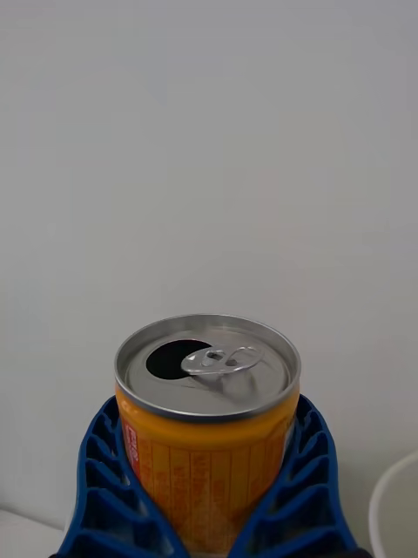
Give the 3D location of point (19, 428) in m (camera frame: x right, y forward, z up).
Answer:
(-0.283, 0.509, -0.224)

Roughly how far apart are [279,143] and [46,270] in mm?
310

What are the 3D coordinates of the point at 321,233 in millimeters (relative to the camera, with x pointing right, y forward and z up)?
(98, 292, 40)

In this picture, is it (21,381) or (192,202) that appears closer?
(192,202)

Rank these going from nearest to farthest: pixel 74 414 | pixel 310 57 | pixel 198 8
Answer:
pixel 310 57 → pixel 198 8 → pixel 74 414

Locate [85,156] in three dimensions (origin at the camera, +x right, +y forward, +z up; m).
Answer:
(-0.136, 0.378, 0.137)

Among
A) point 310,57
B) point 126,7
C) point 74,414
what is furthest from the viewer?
point 74,414

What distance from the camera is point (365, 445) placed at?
31.2cm

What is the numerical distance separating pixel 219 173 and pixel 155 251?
0.349 ft

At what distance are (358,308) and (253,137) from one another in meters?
0.17

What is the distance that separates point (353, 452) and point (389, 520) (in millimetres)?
76

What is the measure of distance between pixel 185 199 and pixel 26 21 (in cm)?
27.0

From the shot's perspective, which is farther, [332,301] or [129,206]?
[129,206]

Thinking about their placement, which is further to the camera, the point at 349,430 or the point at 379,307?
the point at 349,430

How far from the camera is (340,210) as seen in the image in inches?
11.12

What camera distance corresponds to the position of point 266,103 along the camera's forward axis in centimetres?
29.1

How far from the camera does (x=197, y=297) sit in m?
0.35

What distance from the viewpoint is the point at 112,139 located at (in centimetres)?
36.0

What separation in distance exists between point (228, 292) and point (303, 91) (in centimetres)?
18.7

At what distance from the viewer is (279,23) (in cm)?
27.4

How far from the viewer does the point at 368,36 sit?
25.1cm

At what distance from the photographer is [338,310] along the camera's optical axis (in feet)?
0.97

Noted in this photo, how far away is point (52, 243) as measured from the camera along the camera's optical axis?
412mm
